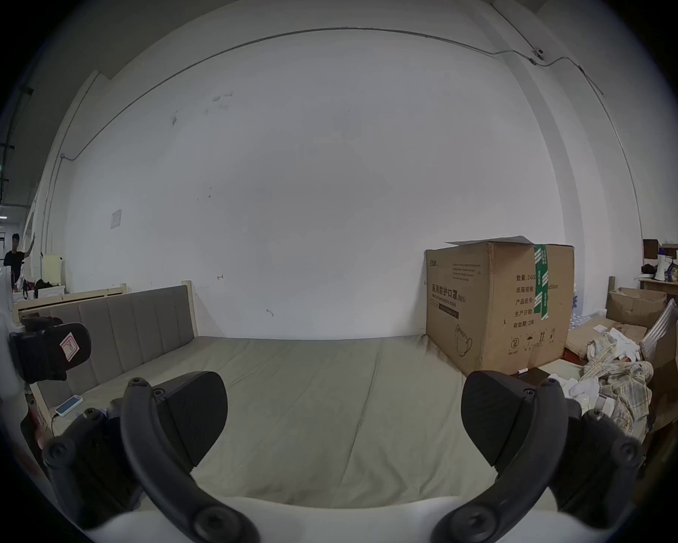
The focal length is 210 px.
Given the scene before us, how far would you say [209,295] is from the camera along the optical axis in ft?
3.973

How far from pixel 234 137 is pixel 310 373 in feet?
5.037

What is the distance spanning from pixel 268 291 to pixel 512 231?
1647mm

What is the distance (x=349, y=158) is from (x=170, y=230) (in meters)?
1.345

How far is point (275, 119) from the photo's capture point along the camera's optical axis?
3.803 ft

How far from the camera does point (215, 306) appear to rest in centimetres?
121.1

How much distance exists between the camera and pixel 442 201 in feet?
3.713

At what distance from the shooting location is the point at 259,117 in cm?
116.3

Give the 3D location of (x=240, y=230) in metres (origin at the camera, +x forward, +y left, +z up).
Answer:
(1.190, 0.605, 0.253)

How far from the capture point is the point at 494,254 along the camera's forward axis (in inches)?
21.64

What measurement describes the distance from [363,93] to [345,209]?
892mm

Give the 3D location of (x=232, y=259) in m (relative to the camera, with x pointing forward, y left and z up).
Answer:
(1.198, 0.658, 0.075)

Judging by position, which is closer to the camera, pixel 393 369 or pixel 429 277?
pixel 393 369

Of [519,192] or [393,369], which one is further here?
[519,192]

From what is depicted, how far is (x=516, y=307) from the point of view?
1.793 ft

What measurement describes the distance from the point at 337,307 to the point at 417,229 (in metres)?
0.643

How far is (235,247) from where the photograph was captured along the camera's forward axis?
1194 millimetres

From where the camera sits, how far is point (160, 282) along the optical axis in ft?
4.009

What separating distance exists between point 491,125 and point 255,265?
1984 mm

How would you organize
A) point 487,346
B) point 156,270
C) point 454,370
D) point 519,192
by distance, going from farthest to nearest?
point 156,270 → point 519,192 → point 454,370 → point 487,346

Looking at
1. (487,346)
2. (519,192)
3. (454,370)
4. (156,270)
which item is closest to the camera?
(487,346)

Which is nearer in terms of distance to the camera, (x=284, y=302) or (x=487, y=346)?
(x=487, y=346)

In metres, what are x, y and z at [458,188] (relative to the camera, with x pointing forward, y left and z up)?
(1.121, -0.743, 0.522)
